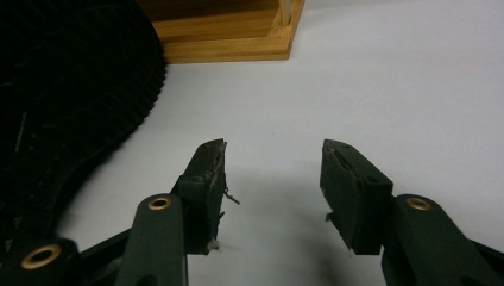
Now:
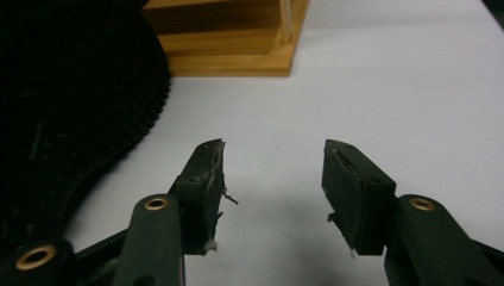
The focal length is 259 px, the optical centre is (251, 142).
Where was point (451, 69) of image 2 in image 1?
[463, 46]
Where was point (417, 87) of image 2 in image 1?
[426, 66]
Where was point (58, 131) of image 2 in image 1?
[45, 121]
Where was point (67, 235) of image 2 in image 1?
[59, 228]
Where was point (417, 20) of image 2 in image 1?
out of view
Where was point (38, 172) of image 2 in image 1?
[25, 163]
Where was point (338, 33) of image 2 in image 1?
[340, 13]
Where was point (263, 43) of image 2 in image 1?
[261, 26]
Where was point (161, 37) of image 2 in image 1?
[155, 24]
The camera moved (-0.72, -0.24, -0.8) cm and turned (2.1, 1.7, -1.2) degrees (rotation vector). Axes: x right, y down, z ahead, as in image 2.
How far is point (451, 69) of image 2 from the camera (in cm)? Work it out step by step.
In image 1: (463, 46)
Lens distortion: small
Without the rotation = (463, 46) rotated by (-2.1, -1.7, 1.2) degrees = (450, 63)
Parallax in y = 63 - 69 = -6 px, too small to triangulate
Estimated depth ≈ 18.8 cm
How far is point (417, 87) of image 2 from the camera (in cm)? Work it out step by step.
In image 1: (426, 66)
Lens distortion: small
Without the rotation = (426, 66) rotated by (-2.1, -1.7, 1.2) degrees = (415, 81)
Parallax in y = 81 - 87 = -6 px, too small to triangulate
Estimated depth ≈ 18.2 cm
